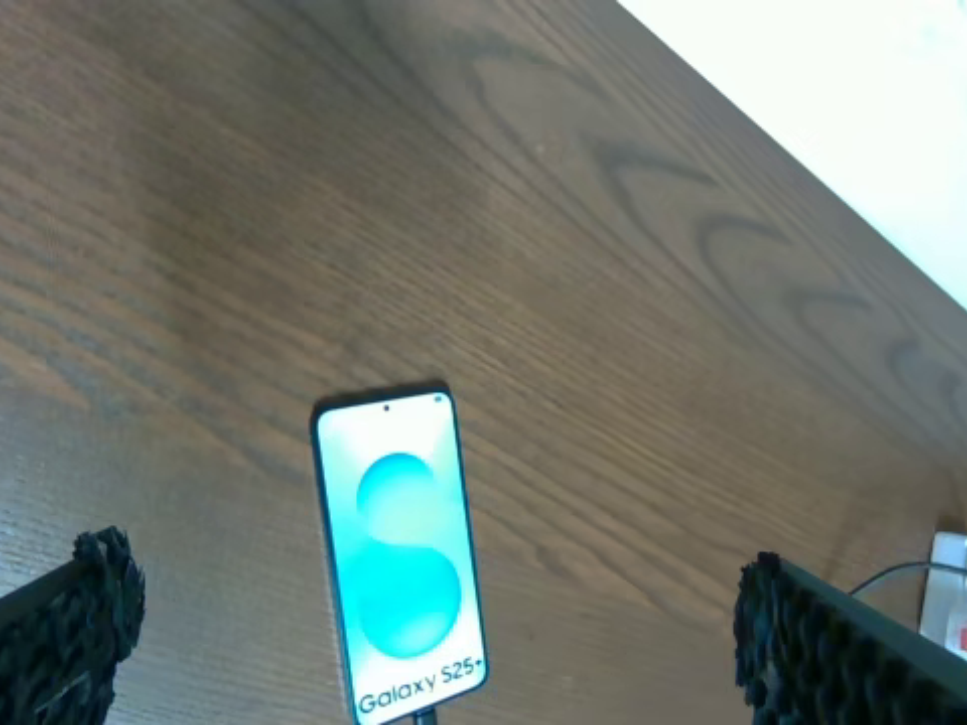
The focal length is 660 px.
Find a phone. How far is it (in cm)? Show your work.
Location: (385, 433)
Opposite edges: (331, 563), (473, 544)
Size in the image = √((473 - 331)² + (563 - 544)²) = 143 px
Actual size ≈ 7.5 cm
Distance = focal length · actual size / size in the image = 660 · 7.5 / 143 = 34.6 cm
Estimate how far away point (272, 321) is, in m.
0.308
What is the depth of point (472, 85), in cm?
36.5
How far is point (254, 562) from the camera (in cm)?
29.9
